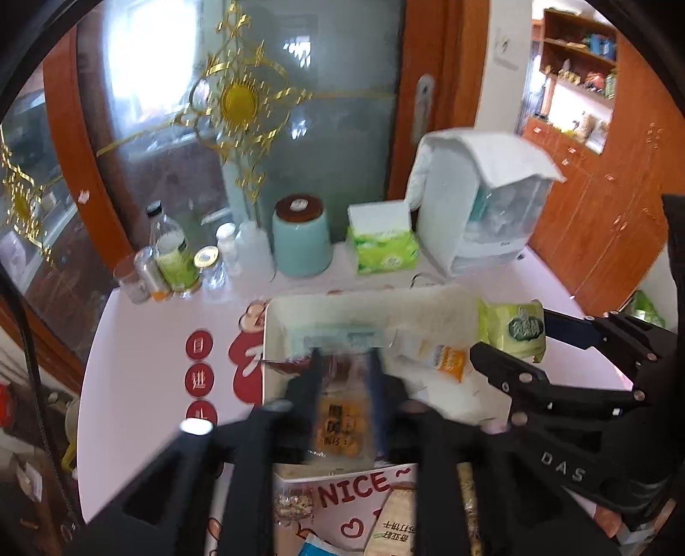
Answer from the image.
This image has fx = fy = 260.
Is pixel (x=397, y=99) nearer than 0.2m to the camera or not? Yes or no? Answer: no
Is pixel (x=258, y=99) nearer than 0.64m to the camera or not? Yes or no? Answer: yes
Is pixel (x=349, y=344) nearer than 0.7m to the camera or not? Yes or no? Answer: yes
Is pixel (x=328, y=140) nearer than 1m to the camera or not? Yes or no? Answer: yes
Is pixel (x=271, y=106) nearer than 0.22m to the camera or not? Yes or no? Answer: no
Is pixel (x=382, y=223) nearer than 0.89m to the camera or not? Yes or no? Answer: yes
